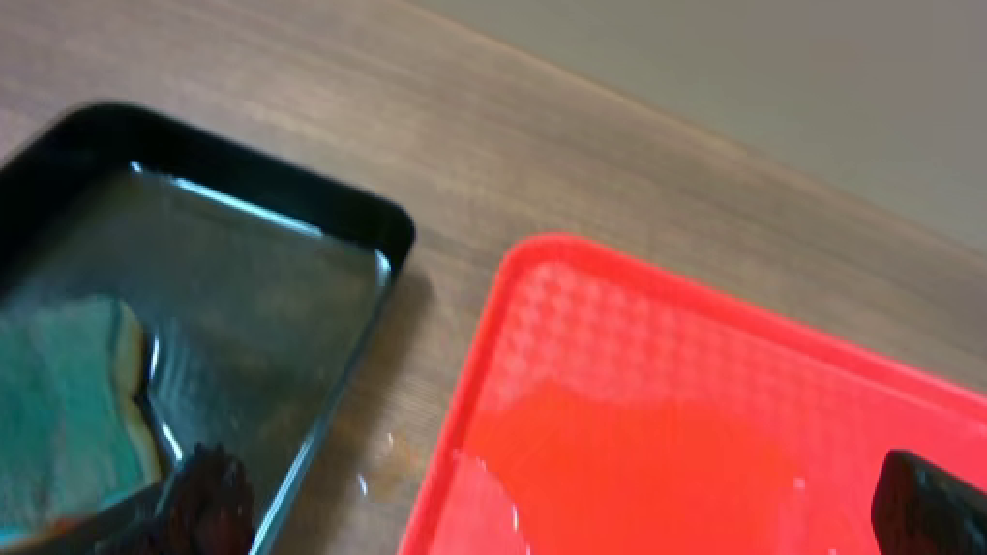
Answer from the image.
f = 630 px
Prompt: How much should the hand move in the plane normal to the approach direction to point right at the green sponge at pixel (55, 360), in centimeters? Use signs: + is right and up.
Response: -20.6, -7.5

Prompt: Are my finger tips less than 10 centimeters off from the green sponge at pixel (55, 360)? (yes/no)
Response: No

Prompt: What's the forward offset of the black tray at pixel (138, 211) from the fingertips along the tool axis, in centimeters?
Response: 24.2

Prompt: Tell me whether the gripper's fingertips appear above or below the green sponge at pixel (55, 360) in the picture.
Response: Below

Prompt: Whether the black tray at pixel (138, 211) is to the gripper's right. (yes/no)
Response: No

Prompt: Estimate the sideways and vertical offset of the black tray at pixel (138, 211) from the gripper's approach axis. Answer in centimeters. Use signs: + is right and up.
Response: -22.8, -5.0

